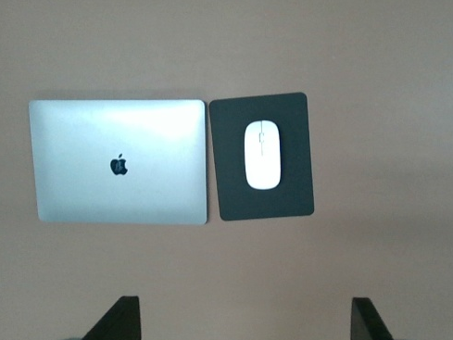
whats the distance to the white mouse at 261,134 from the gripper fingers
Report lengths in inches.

17.6 in.

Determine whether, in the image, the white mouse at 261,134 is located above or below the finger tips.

Above.

